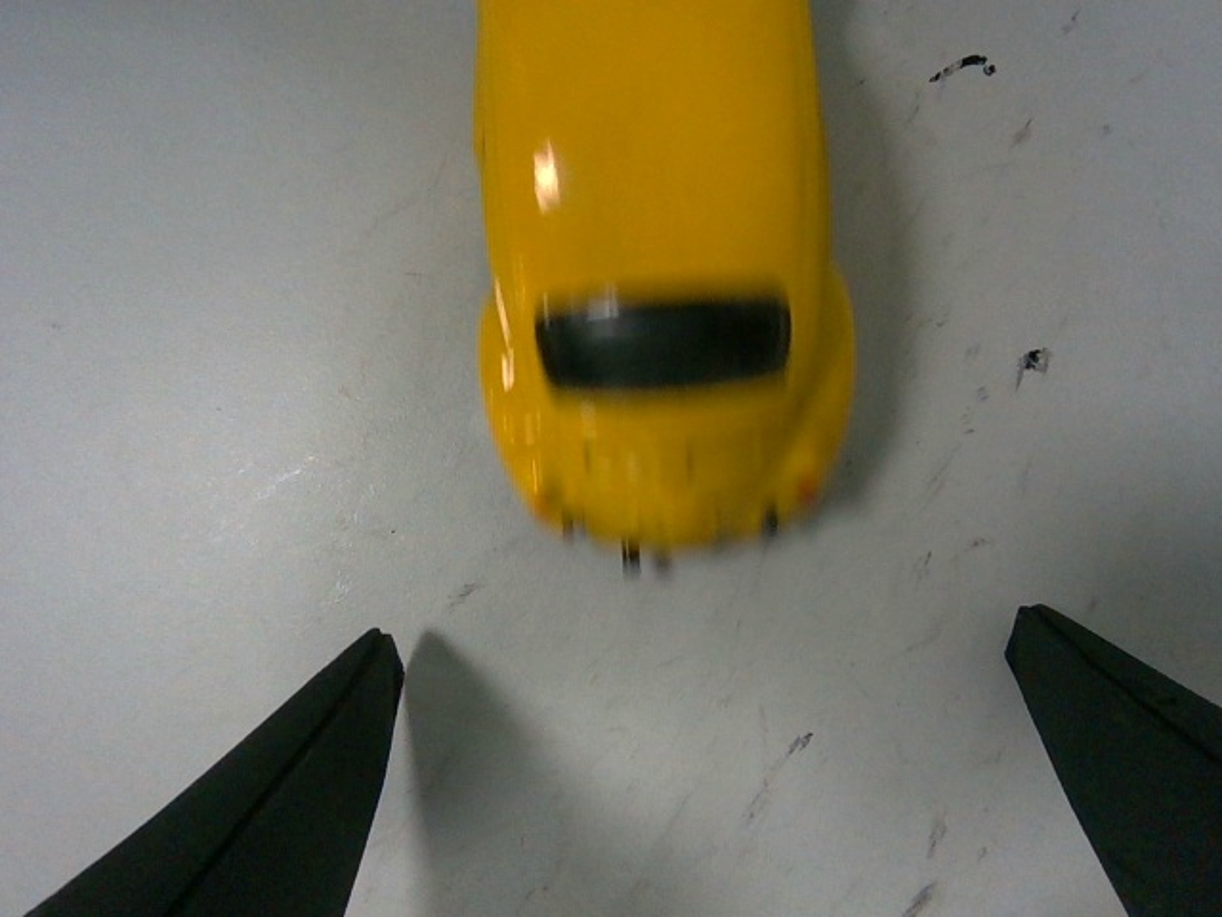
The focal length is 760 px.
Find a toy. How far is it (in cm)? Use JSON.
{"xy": [669, 325], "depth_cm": 7.9}
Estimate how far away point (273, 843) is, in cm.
7.4
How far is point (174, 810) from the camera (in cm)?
7.0
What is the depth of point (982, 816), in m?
0.106
